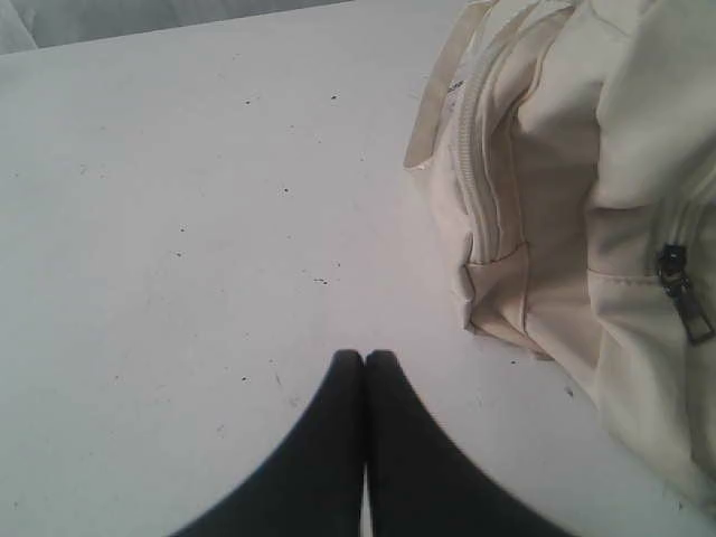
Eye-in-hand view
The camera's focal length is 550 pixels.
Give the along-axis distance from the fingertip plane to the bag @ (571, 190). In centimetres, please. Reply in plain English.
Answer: The bag @ (571, 190) is 10.6 cm ahead.
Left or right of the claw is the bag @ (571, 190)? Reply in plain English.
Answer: Confirmed: right.
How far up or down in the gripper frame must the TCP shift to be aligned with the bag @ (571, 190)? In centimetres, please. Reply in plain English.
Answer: 1.6 cm up.
